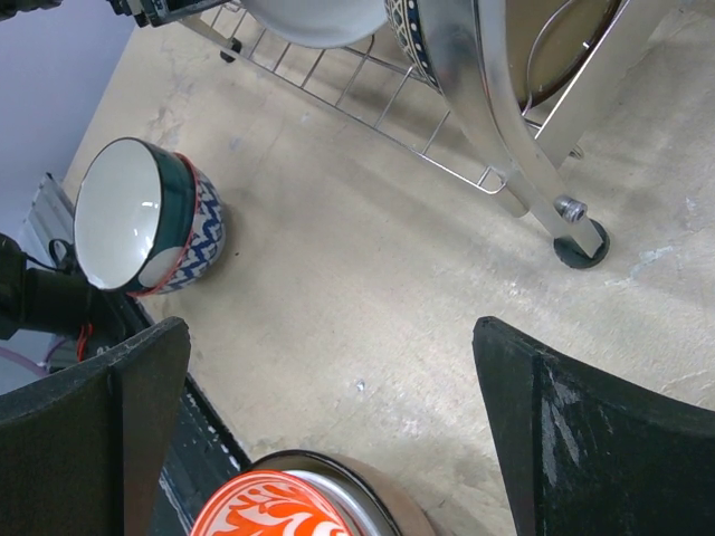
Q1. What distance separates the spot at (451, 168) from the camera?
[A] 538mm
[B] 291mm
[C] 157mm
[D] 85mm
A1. [B] 291mm

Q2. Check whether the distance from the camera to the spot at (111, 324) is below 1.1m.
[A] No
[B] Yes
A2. [B] Yes

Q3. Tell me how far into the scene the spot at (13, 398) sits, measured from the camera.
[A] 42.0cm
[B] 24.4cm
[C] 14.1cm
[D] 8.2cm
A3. [D] 8.2cm

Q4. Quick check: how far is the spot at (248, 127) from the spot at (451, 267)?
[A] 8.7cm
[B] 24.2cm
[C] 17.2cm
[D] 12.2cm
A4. [B] 24.2cm

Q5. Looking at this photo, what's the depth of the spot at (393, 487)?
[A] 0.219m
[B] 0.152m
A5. [A] 0.219m

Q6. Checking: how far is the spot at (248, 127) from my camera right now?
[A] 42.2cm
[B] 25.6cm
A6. [A] 42.2cm

